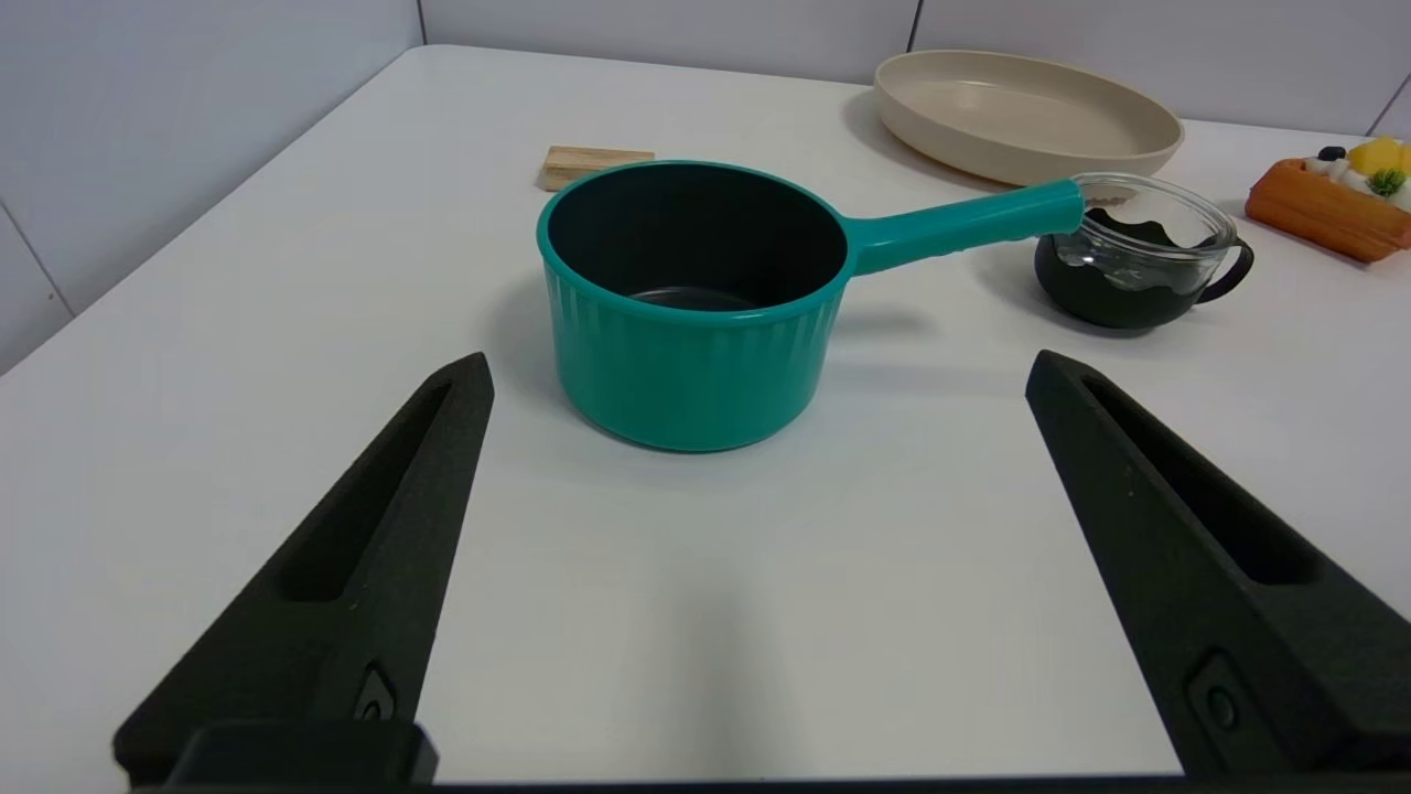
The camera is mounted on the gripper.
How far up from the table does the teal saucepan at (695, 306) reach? Approx. 7.5 cm.
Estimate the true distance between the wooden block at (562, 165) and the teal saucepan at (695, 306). Approx. 14.1 cm.
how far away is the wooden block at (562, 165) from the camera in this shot Approx. 39.5 cm.
